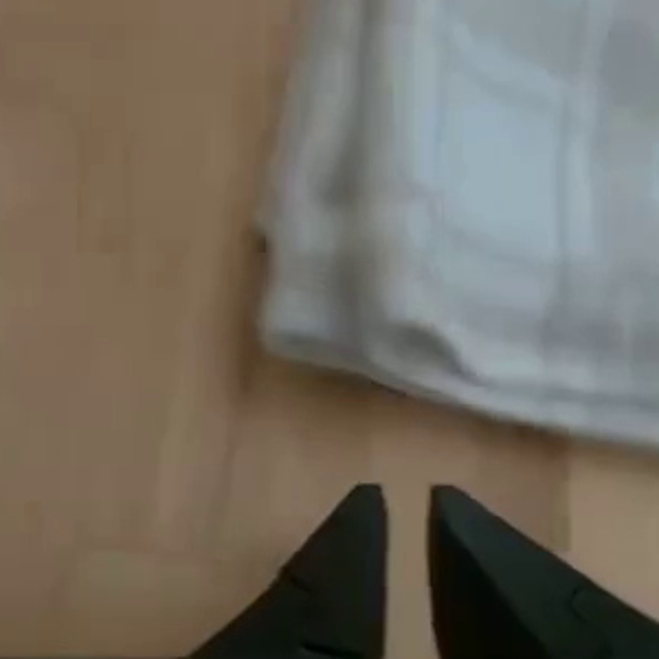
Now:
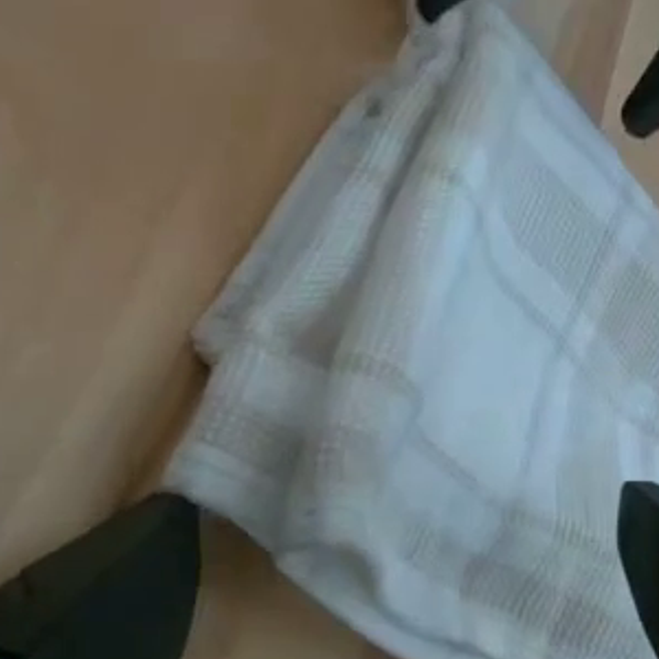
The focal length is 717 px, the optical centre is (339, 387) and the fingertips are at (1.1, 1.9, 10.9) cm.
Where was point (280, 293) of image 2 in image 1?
[302, 161]
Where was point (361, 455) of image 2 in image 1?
[399, 254]
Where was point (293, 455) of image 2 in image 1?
[349, 274]
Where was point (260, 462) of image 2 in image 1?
[327, 287]
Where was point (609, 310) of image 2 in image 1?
[605, 74]
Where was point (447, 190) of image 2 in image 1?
[405, 30]
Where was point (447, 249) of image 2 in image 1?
[420, 76]
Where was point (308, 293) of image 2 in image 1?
[322, 152]
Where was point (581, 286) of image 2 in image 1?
[569, 65]
